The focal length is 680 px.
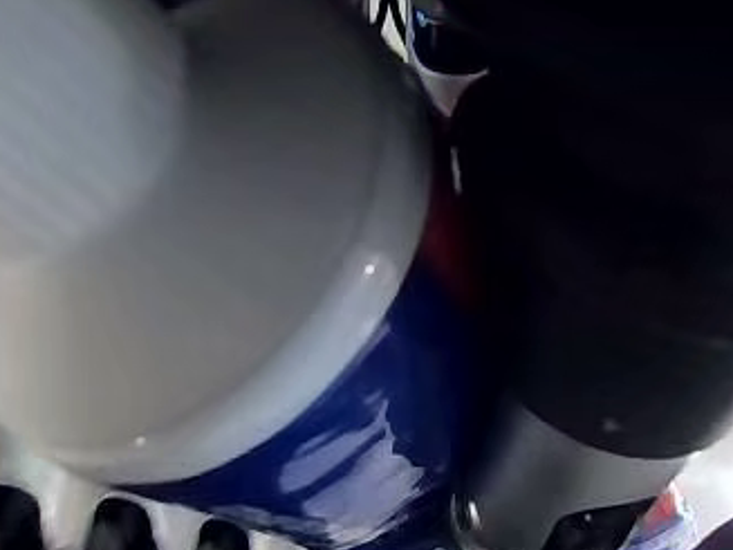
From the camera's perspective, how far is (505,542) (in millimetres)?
88

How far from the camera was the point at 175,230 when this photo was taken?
0.223 feet

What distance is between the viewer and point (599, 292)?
6.6 centimetres

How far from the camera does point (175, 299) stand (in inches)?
2.64

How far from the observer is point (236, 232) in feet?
0.221

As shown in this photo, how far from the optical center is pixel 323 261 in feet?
0.217

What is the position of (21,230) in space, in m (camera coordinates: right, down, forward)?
(-0.030, -0.004, 0.066)

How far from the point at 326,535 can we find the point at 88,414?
0.030m

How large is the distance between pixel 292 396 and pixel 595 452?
1.43 inches

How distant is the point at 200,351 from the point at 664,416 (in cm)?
4.9

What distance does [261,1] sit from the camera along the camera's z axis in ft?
0.249

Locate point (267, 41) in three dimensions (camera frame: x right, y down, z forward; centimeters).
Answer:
(-1.0, -2.4, 7.3)

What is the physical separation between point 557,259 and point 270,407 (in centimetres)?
3.2

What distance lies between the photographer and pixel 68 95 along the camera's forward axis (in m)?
0.062

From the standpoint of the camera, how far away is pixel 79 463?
0.237ft

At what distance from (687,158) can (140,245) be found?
5.2cm

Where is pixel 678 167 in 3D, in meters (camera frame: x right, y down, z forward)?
(0.029, -0.010, 0.060)
